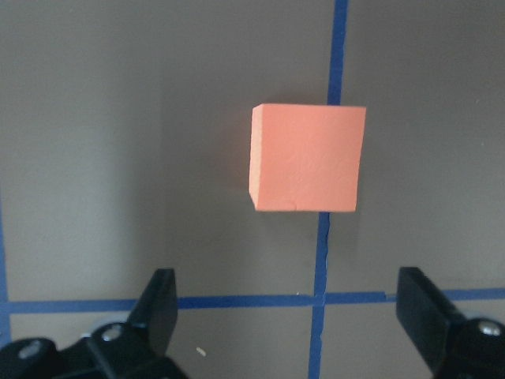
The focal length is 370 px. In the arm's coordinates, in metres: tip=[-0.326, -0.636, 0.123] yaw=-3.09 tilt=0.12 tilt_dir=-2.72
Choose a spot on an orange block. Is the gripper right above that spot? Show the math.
Orange block: pixel (305, 146)
Going straight down, the gripper lands at: (259, 213)
Gap right in the picture ~ 0.023 m
Gap up in the picture ~ 0.053 m
Picture right, in the arm's axes = (cos(yaw), sin(yaw)) = (cos(-3.09), sin(-3.09)) = (-0.999, -0.052)
Picture up, in the arm's axes = (-sin(yaw), cos(yaw)) = (0.052, -0.999)
Move = gap right * picture right + gap up * picture up = 0.023 * (-0.999, -0.052) + 0.053 * (0.052, -0.999) = (-0.020, -0.054) m
New position = tip + move = (-0.326, -0.636) + (-0.020, -0.054) = (-0.346, -0.690) m
Length of the move = sqrt((-0.020)**2 + (-0.054)**2) = 0.058 m
Lined up (within 0.02 m)? 0.058 >= 0.02, so no
